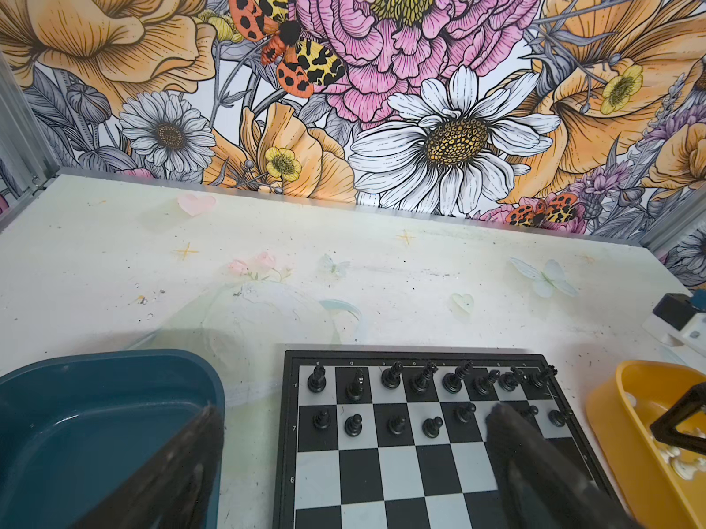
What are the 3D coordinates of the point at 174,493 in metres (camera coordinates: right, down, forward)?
(-0.043, 0.052, 0.075)

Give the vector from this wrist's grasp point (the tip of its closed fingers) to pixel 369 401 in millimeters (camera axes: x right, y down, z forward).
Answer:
(16, 78, 201)

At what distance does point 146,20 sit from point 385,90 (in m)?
0.309

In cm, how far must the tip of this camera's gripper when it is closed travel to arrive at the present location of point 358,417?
18.5

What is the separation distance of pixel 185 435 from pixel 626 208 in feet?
2.776

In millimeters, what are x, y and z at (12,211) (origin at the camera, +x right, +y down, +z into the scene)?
(-454, -66, 400)

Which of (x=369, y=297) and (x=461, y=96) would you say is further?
(x=461, y=96)

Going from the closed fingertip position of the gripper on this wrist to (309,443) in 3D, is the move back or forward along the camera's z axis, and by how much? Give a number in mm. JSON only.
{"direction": "forward", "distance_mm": 169}

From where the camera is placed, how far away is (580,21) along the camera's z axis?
381mm

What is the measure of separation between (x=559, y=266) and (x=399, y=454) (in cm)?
45.8

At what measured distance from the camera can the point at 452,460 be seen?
277mm

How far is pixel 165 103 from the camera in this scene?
16.61 inches

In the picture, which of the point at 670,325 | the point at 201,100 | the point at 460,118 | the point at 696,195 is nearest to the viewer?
the point at 670,325

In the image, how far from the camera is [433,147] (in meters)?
0.492

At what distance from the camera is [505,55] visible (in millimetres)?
403

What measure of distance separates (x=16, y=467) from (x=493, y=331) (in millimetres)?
483

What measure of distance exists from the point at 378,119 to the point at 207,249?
308mm

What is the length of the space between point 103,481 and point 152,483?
25.0 cm

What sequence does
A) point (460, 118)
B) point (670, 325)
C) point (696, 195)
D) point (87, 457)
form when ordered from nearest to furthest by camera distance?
1. point (87, 457)
2. point (670, 325)
3. point (460, 118)
4. point (696, 195)

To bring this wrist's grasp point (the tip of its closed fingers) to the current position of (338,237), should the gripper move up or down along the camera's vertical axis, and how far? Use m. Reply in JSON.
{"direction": "up", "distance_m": 0.089}

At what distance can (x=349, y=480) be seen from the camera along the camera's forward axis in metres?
0.252

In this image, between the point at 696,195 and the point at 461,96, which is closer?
the point at 461,96

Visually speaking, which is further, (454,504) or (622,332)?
(622,332)

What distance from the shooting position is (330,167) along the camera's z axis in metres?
0.507

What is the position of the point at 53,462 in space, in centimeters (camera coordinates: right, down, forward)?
(-23.0, 14.2, 23.6)

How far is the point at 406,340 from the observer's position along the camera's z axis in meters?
0.375

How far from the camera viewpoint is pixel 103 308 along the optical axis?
326 mm
